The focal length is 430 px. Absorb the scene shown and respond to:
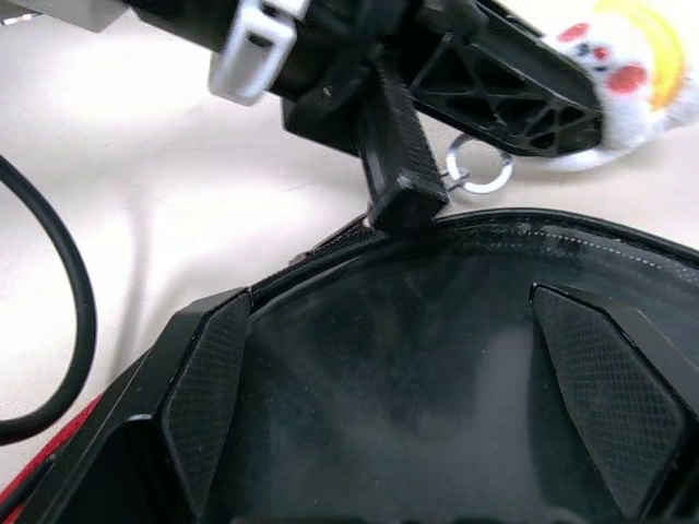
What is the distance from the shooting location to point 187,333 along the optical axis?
7.3 centimetres

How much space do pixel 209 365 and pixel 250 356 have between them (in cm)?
2.9

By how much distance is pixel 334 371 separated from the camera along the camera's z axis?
0.102m

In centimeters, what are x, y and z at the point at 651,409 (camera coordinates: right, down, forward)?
(4.5, 2.2, 6.2)

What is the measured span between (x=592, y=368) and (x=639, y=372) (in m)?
0.012

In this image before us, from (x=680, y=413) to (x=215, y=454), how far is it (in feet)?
0.236

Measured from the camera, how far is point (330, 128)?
0.376 feet

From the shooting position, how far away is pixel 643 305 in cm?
10.8

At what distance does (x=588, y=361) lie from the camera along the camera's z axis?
7.8 cm

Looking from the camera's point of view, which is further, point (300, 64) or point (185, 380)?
point (300, 64)

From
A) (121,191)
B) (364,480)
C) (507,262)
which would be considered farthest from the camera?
(121,191)

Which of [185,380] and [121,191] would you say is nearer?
[185,380]

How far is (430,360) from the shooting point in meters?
0.104

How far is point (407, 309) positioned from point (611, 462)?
5.4cm

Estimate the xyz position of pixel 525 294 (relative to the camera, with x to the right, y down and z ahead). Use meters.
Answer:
(0.048, 0.009, 0.113)

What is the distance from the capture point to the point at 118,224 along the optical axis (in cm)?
16.8

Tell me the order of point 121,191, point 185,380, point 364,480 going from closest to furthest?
point 185,380, point 364,480, point 121,191

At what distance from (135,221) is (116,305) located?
0.138 feet

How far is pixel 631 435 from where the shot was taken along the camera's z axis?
0.217ft

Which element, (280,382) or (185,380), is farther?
(280,382)

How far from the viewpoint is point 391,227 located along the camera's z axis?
97 millimetres

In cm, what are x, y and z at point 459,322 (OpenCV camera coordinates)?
(2.9, 1.6, 11.0)

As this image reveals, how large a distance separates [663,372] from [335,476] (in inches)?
2.41
